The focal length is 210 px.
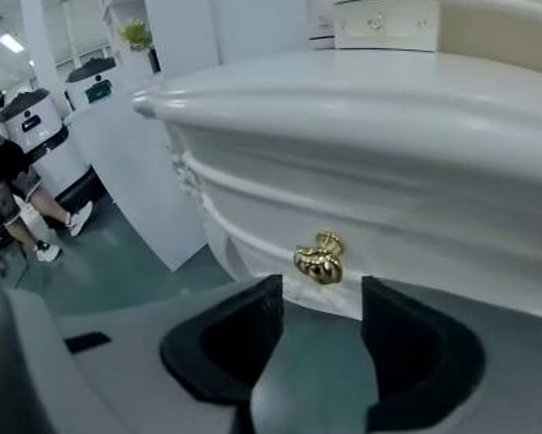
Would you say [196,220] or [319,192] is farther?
[196,220]

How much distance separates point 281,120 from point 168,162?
0.846 m

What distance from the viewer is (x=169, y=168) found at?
0.797 m

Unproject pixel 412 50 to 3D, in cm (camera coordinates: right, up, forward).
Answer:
(19.3, 23.6, 18.6)

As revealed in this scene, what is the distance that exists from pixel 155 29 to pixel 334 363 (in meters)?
1.211

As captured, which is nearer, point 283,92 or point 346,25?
point 283,92

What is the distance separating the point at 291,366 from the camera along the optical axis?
61.2 cm

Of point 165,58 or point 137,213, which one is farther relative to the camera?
point 137,213

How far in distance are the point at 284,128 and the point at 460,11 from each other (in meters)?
0.348

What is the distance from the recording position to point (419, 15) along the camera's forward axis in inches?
5.76

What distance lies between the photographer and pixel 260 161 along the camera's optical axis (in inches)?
4.29

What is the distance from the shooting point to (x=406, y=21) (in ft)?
0.529

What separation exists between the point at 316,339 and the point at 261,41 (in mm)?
977

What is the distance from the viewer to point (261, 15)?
461mm

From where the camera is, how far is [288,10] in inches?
15.56

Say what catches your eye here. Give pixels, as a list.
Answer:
- gold knob (321, 260)

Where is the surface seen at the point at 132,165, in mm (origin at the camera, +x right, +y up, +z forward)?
(-505, 161, 693)

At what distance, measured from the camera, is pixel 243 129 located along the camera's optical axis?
0.078m
